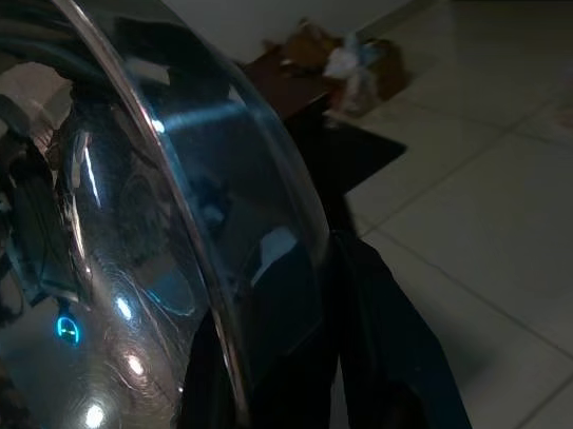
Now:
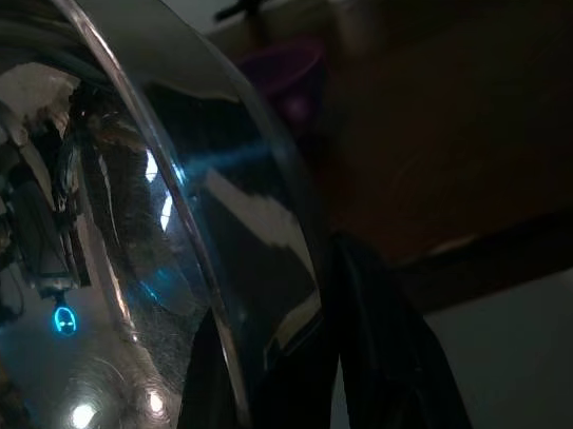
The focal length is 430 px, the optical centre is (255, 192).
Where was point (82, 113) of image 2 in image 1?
moved
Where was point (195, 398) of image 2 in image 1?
on the gripper
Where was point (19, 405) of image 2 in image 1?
moved
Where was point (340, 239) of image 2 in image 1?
on the gripper
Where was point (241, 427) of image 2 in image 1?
on the gripper
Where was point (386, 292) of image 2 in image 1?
on the gripper
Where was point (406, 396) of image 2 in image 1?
on the gripper
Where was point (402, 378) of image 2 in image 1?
on the gripper
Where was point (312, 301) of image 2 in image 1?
on the gripper
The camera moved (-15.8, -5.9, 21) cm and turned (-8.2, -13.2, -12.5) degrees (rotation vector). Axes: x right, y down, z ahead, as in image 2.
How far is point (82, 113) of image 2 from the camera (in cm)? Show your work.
Match in image 1: it moved, so can't triangulate
Depth ≈ 14.7 cm
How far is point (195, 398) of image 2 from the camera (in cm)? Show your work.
Match in image 1: it moves with the camera, so can't triangulate
Depth ≈ 6.2 cm
